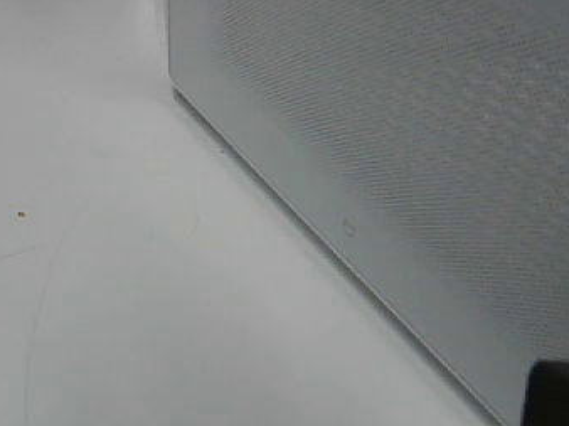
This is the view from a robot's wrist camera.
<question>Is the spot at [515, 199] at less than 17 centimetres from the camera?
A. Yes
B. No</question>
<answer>B.</answer>
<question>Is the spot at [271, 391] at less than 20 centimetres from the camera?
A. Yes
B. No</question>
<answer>B.</answer>
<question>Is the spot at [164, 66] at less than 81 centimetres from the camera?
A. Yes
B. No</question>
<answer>A.</answer>
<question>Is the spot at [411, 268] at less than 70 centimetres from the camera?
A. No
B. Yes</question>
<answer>B.</answer>
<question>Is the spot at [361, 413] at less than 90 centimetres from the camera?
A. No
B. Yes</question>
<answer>B.</answer>
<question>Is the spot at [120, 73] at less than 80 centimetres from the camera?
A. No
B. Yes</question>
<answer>B.</answer>
